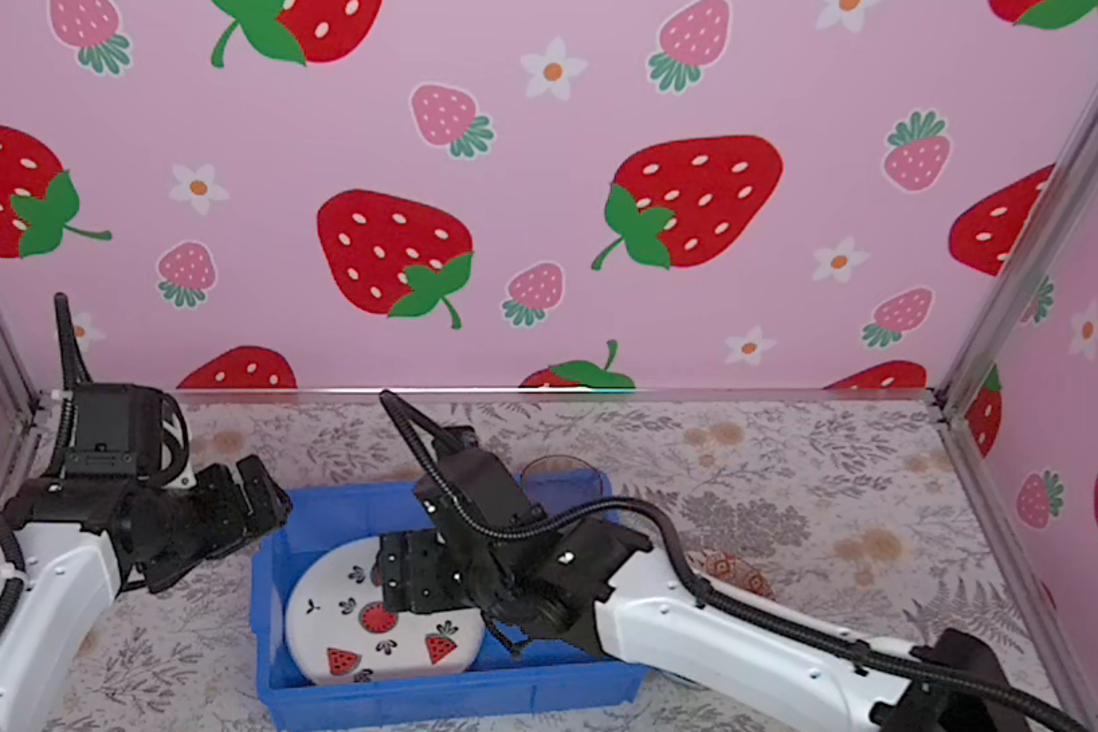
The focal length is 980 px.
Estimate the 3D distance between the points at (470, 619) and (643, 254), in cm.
46.4
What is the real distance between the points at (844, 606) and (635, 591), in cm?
55.2
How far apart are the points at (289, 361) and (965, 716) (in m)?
0.90
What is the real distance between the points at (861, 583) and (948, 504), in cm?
17.5
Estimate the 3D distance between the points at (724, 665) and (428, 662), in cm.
46.4
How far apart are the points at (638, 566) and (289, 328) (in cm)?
70.3
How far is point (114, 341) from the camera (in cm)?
122.0
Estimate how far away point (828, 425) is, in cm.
121.9
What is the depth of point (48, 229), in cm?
108.3
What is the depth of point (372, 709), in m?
0.93
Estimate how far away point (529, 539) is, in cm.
67.6
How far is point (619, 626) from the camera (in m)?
0.60
